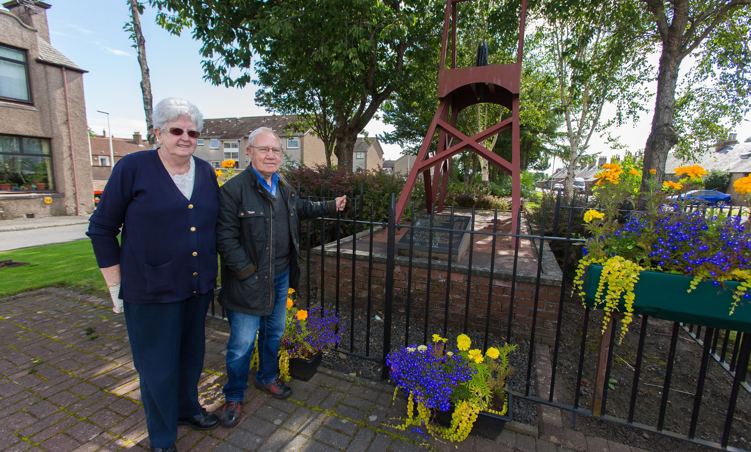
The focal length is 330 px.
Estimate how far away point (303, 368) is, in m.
2.71
